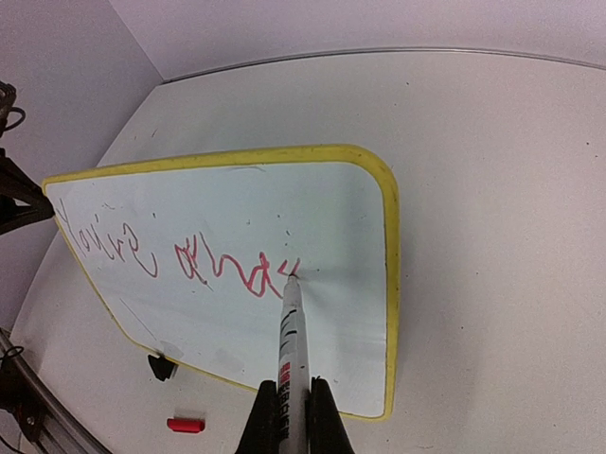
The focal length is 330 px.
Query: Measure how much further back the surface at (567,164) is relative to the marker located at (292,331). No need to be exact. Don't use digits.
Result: one hundred seventy-three millimetres
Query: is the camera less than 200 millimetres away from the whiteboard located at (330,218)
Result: yes
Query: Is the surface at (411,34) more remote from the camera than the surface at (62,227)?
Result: yes
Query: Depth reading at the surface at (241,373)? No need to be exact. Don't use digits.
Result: two hundred fifty-one millimetres
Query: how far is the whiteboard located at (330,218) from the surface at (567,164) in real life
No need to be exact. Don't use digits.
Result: three hundred fifty millimetres
